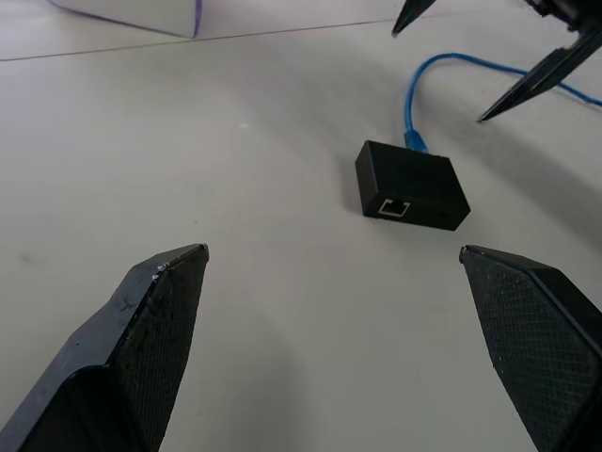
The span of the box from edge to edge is 0.058 m.
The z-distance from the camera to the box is 0.192 m.
